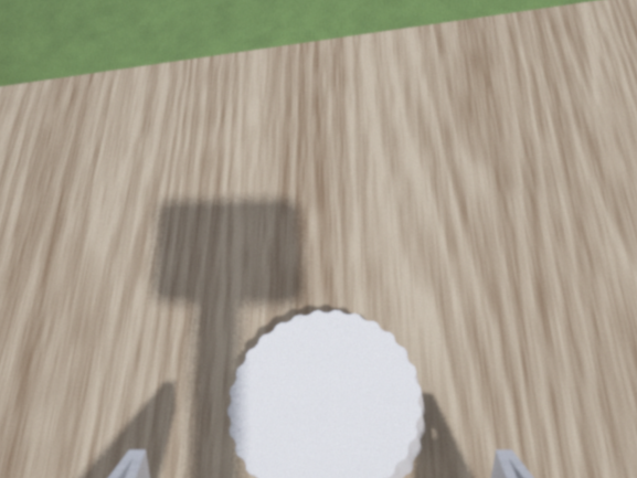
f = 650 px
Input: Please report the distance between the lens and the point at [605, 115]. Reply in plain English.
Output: The point at [605, 115] lies at roughly 230 mm from the camera.
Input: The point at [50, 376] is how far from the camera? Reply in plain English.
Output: The estimated depth of the point at [50, 376] from the camera is 221 mm.
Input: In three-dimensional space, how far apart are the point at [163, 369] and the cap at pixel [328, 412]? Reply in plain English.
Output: As the crow flies, the point at [163, 369] to the cap at pixel [328, 412] is 65 mm.
